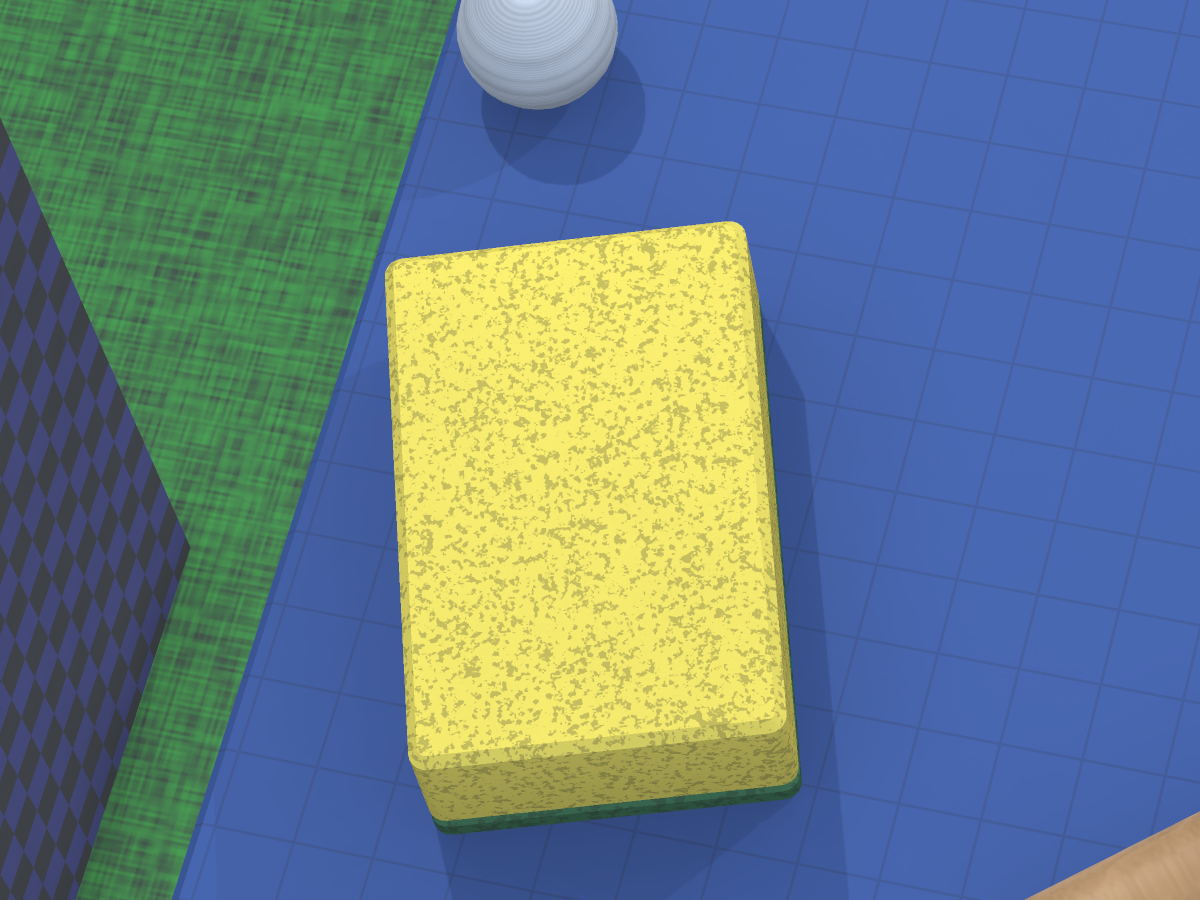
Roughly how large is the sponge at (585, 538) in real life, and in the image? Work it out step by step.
True span ≈ 11.5 cm
Edge pixels: (560, 240), (609, 817)
Span in the image = √((609 - 560)² + (817 - 240)²) = 579 px
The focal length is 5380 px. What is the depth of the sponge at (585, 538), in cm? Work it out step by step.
Distance = focal length × true span / span in the image = 5380 × 11.5 / 579 = 106.9 cm
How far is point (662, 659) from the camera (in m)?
1.021
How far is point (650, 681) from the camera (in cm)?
102.0
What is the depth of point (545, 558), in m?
1.034
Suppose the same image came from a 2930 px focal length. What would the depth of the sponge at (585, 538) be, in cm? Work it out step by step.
Distance = focal length × true span / span in the image = 2930 × 11.5 / 579 = 58.2 cm
